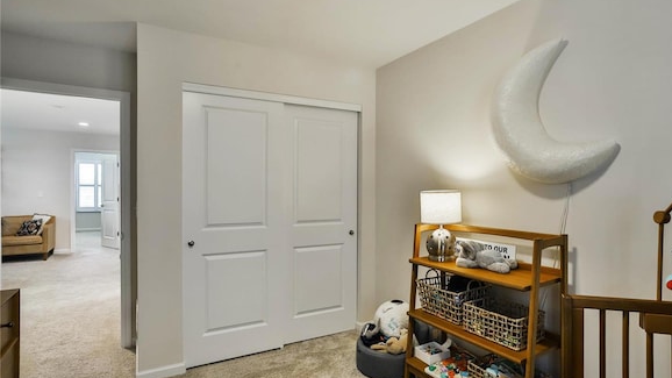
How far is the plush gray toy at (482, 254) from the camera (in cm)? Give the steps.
Edge pixels: (455, 251), (516, 260)
Real span ≈ 34.5 cm
Span in the image = √((516 − 455)² + (260 − 251)²) = 62 px
Focal length ≈ 380 px
Distance from the camera = focal length × real span / span in the image = 380 × 34.5 / 62 = 211.5 cm
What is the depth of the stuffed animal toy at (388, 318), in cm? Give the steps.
Edge pixels: (390, 300), (390, 337)
Real span ≈ 27.3 cm
Span in the image = 337 − 300 = 37 px
Distance from the camera = focal length × real span / span in the image = 380 × 27.3 / 37 = 280.4 cm
